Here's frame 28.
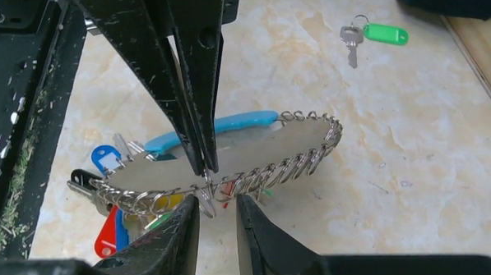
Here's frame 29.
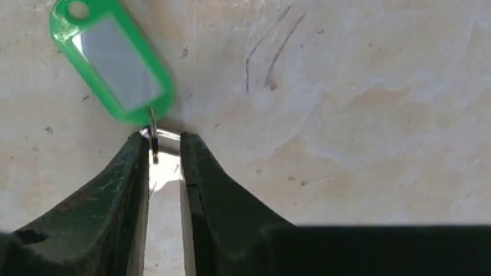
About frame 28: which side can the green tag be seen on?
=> Right.
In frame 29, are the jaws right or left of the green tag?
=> Right.
